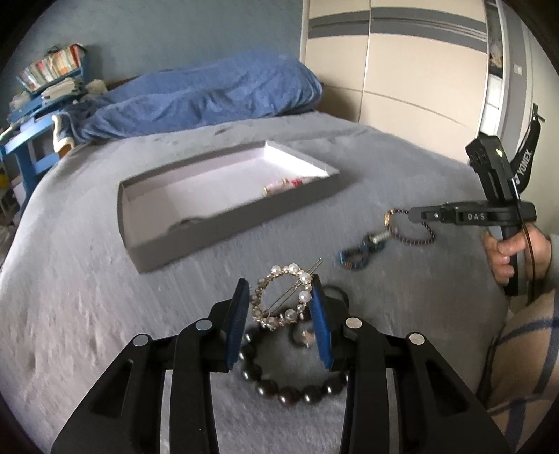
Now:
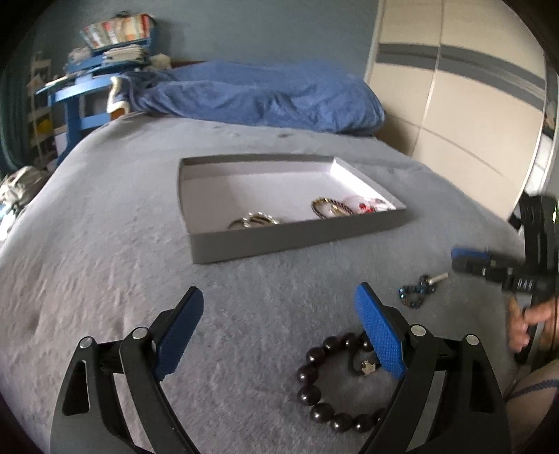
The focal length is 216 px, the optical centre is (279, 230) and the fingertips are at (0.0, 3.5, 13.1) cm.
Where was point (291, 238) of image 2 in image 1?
[222, 229]
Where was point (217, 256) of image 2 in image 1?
[157, 262]
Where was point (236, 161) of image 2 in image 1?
[173, 169]
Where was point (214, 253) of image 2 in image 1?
[154, 260]
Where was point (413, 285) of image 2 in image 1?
[356, 246]
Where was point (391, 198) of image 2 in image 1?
[324, 167]
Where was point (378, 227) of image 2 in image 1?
[314, 197]
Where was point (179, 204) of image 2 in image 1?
[119, 226]
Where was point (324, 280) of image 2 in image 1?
[257, 260]
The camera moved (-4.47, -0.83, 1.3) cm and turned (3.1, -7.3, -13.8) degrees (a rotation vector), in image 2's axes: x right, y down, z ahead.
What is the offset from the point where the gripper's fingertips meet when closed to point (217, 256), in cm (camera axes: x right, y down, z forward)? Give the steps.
Match in image 1: (157, 262)
Lens distortion: too large to triangulate
Depth by eye ≈ 18.4 cm
Right of the camera ≈ -5.5 cm
Down from the camera ≈ 2.3 cm
Offset = (right, down, depth) - fingertips = (-5.5, 2.3, 18.4) - (0.0, 3.5, 13.1) = (-5.5, -1.2, 5.3) cm
Between the fingers? no
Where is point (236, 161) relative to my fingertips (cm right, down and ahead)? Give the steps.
Match in image 1: (173, 169)
Lens distortion: too large to triangulate
Depth by eye ≈ 32.9 cm
Right of the camera ≈ -6.9 cm
Down from the camera ≈ -11.1 cm
Offset = (right, down, depth) - fingertips = (-6.9, -11.1, 32.9) - (0.0, 3.5, 13.1) = (-6.9, -14.6, 19.8) cm
Between the fingers? no
